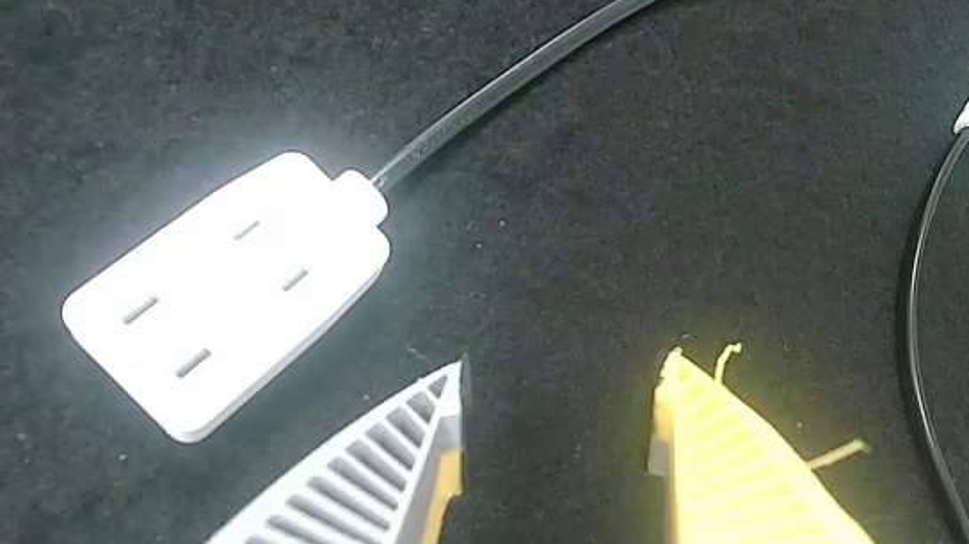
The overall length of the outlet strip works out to 5cm.
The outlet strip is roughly 3cm across.
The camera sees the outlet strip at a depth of 13cm.
